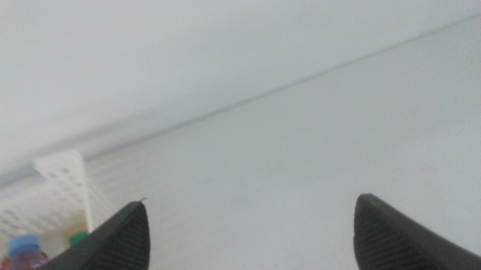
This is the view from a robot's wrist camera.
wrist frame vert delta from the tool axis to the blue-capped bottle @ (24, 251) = Down by 19.1 centimeters.
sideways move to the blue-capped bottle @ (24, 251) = Left by 25.0 centimeters.
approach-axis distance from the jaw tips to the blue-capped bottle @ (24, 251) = 21.6 centimeters.
